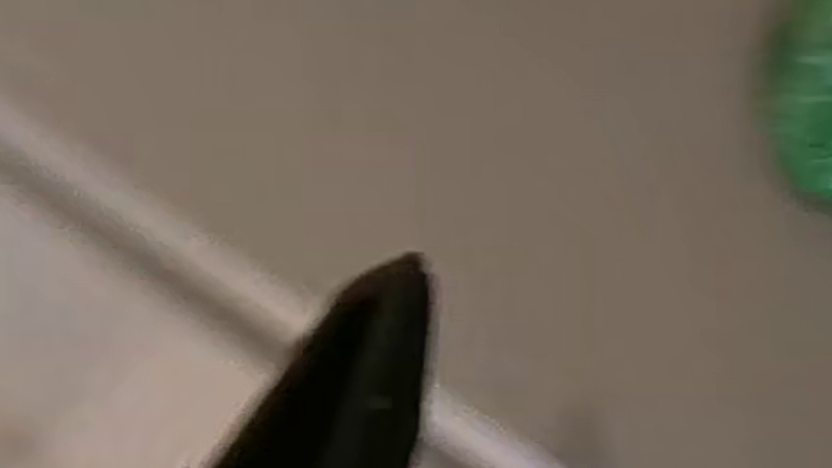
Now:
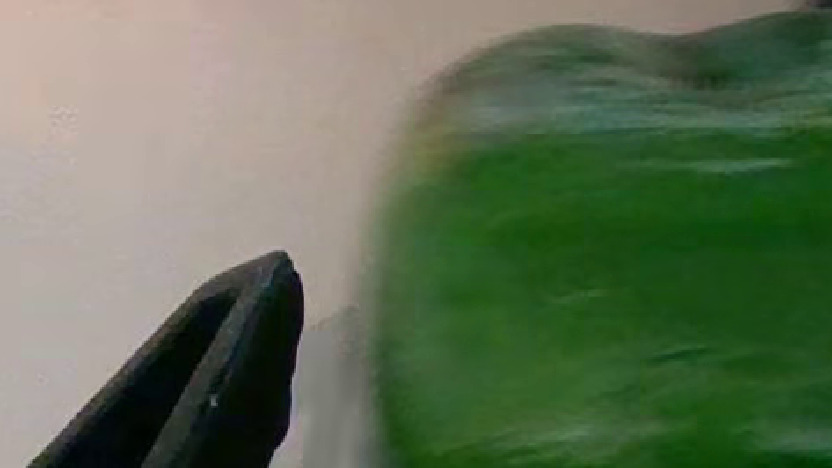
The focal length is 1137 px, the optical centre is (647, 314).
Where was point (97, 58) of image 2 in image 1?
out of view
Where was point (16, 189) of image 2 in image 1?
out of view
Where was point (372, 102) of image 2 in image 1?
out of view
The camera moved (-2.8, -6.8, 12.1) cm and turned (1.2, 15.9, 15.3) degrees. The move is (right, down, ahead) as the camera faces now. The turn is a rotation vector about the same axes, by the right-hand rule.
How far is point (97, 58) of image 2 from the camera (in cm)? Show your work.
Same point in image 1: out of view, so can't triangulate
Depth by eye ≈ 17.8 cm
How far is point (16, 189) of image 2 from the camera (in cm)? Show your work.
Same point in image 1: out of view, so can't triangulate
Depth by eye ≈ 16.2 cm
